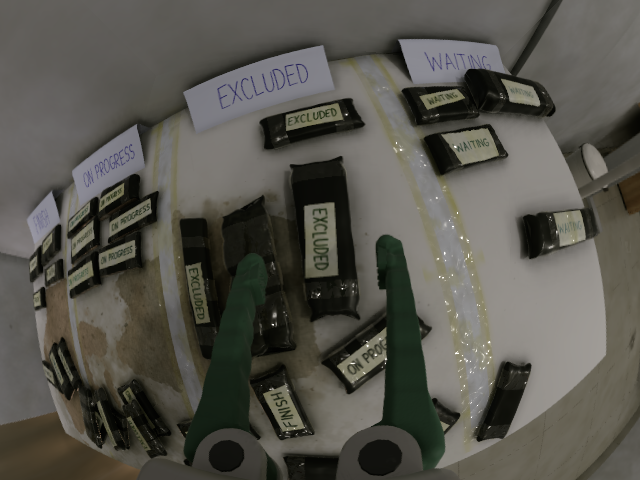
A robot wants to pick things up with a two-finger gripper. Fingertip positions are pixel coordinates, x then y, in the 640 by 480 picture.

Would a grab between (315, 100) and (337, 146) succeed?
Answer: Yes

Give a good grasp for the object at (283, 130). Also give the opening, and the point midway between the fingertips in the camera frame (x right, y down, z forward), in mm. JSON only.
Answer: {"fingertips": [[309, 102], [313, 151]], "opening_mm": 81, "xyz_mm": [-11, -142, 278]}

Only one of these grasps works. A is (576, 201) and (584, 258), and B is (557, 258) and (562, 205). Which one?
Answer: B

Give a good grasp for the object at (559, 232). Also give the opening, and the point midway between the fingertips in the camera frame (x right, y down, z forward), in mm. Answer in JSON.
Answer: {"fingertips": [[554, 206], [566, 255]], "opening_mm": 71, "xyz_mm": [331, -12, 216]}

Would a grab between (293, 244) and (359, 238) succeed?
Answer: Yes

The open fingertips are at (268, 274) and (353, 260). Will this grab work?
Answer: No

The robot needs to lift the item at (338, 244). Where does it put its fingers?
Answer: [[290, 243], [362, 233]]

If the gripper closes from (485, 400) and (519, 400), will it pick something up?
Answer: Yes

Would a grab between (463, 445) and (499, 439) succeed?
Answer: No

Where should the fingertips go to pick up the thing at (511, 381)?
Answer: [[472, 419], [527, 386]]

